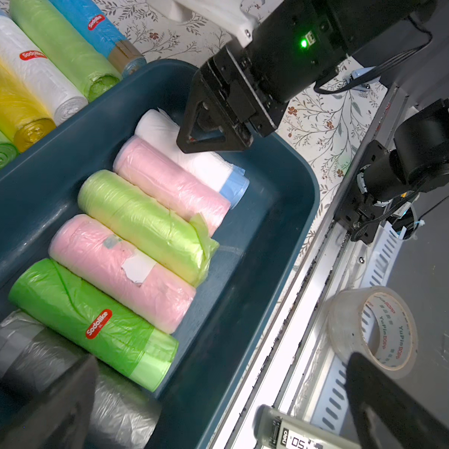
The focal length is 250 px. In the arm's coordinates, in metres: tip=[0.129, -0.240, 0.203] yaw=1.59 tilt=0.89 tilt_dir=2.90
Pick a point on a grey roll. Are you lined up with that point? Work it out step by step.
Grey roll: pixel (36, 357)
Spot straight below the gripper: (169, 346)
Offset right in the image ≈ -0.102 m
Offset up in the image ≈ -0.006 m
Image right, in the arm's axes = (cos(yaw), sin(yaw)) = (cos(1.59), sin(1.59)) = (-0.019, 1.000)
Image up, in the arm's axes = (-sin(yaw), cos(yaw)) = (-1.000, -0.019)
Move = offset right × image right + offset up × image up = -0.102 × (-0.019, 1.000) + (-0.006) × (-1.000, -0.019) = (0.008, -0.102) m
Target = tip + move = (0.129, -0.240) + (0.008, -0.102) = (0.137, -0.342) m
Length of the move = √(0.008² + (-0.102)²) = 0.102 m
Lined up (within 0.02 m)? 0.102 ≥ 0.02, so no
